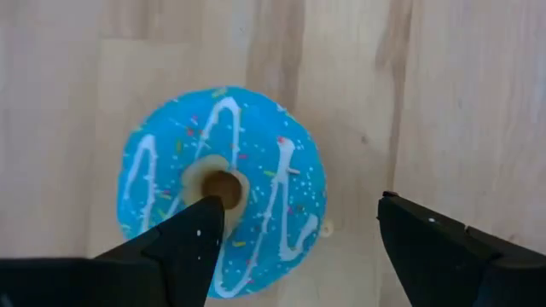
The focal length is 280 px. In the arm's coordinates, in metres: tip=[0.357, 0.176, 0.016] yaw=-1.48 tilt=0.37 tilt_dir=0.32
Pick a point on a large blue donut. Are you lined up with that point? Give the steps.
Large blue donut: at (221, 192)
Where the gripper would land: (300, 201)
Gap right in the image ≈ -0.029 m
Gap up in the image ≈ 0.004 m
Image right, in the arm's axes = (cos(yaw), sin(yaw)) = (cos(-1.48), sin(-1.48)) = (0.091, -0.996)
Image up, in the arm's axes = (-sin(yaw), cos(yaw)) = (0.996, 0.091)
Move = gap right × image right + gap up × image up = -0.029 × (0.091, -0.996) + 0.004 × (0.996, 0.091) = (0.001, 0.029) m
Target = tip + move = (0.357, 0.176) + (0.001, 0.029) = (0.358, 0.205) m
Distance to move = √(0.001² + 0.029²) = 0.029 m
Lined up (within 0.02 m)? 0.029 ≥ 0.02, so no
